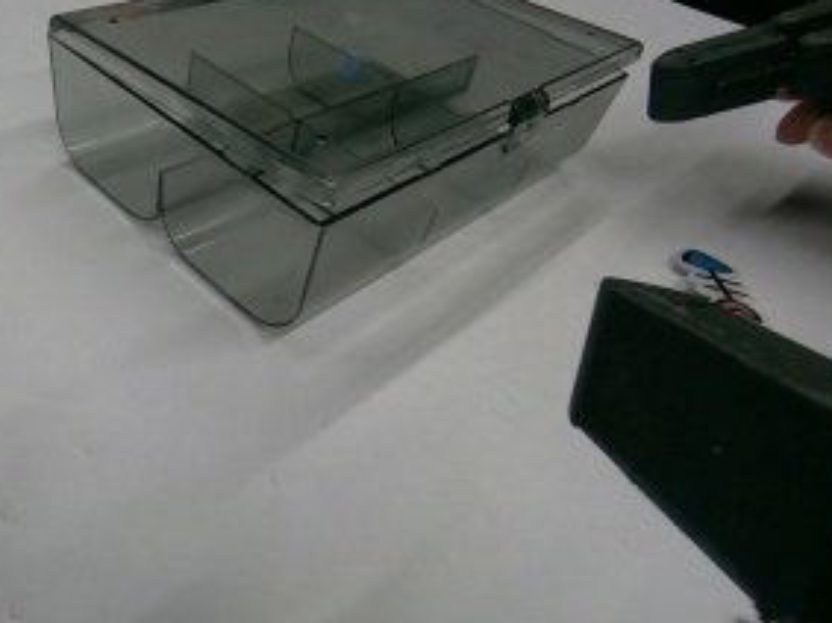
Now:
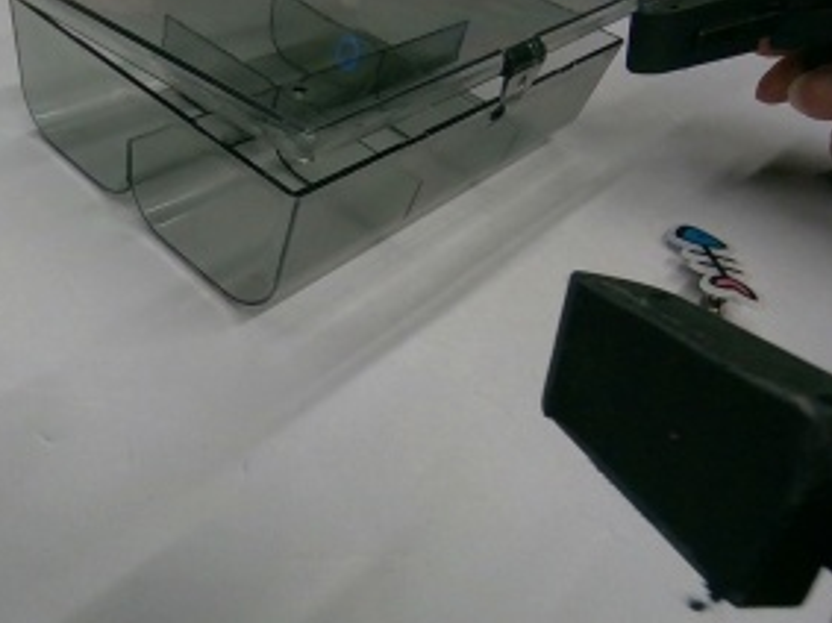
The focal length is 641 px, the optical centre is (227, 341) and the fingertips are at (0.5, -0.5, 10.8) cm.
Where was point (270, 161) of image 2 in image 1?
[294, 192]
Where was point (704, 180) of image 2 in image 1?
[716, 209]
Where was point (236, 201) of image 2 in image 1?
[263, 228]
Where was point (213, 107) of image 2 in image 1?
[235, 144]
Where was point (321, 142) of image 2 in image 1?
[343, 187]
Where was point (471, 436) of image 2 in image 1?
[487, 451]
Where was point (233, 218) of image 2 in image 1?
[260, 245]
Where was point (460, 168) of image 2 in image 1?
[473, 197]
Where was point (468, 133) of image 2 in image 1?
[481, 165]
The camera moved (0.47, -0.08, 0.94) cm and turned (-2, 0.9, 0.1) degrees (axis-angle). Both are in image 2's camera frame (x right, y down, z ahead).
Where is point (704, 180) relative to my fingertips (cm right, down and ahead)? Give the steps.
Match in image 1: (716, 209)
Lens distortion: small
Without the rotation = (716, 209) rotated by (2, -0.9, -0.1) degrees = (704, 186)
Parallax in y = 186 - 180 = 6 px, too small to triangulate
Depth by eye: about 26.6 cm
Right of the camera: about 20.1 cm
Down from the camera: about -6.8 cm
From the fingertips = (right, down, depth) - fingertips = (20.1, -6.8, 26.6) - (0.5, -0.5, 10.8) = (19.6, -6.3, 15.8) cm
Between the fingers? no
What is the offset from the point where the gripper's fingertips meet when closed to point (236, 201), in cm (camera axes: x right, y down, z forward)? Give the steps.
Match in image 1: (263, 228)
Lens distortion: small
Without the rotation = (263, 228) rotated by (2, -0.9, -0.1) degrees = (253, 205)
Parallax in x = 253 - 236 = 17 px
Pixels from centre = 253 - 227 = 26 px
Depth = (focal length * move right - pixels from centre * move ahead) / parallax = (641 * 0.47 - 26 * 0.94) / 17 = (301.27 - 24.44) / 17 = 276.83 / 17 = 16.3 cm
Right of the camera = (x - centre x) * depth / focal length = (236 - 227) * 16.3 / 641 = 0.2 cm
Down from the camera = (y - centre y) * depth / focal length = (201 - 341) * 16.3 / 641 = -3.6 cm
From the fingertips = (right, down, depth) - fingertips = (0.2, -3.6, 16.3) - (0.5, -0.5, 10.8) = (-0.3, -3.1, 5.5) cm
Between the fingers? no
